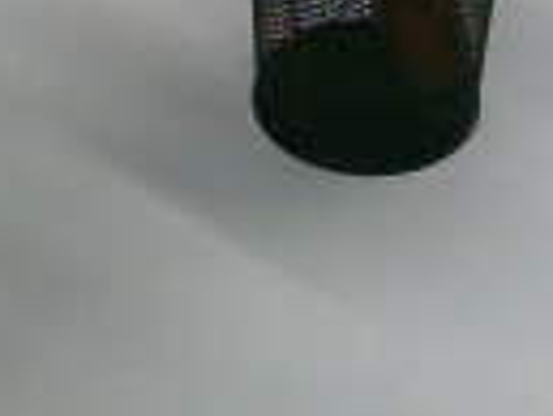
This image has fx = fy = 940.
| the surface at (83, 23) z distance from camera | 38.1 centimeters |
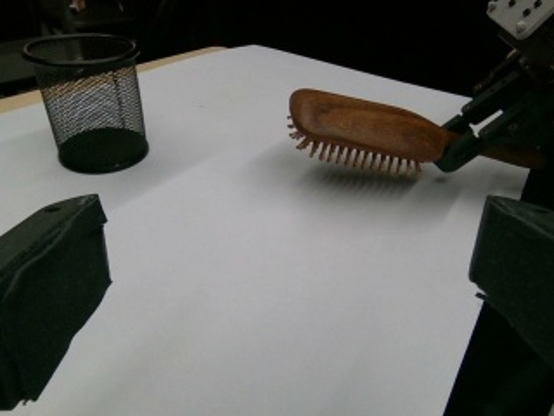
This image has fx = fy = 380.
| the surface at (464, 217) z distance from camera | 32.5 centimeters |
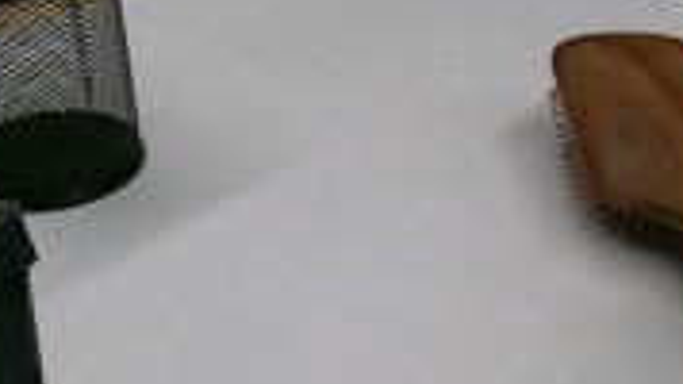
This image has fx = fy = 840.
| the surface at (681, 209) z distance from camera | 30.5 centimeters |
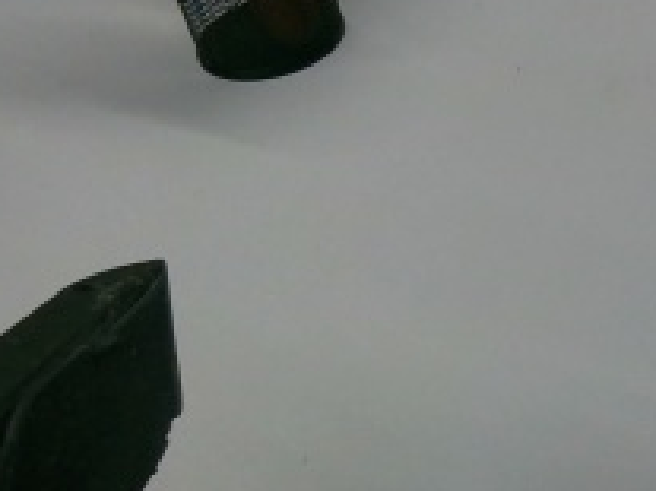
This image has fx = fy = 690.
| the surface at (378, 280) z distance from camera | 24.9 centimeters |
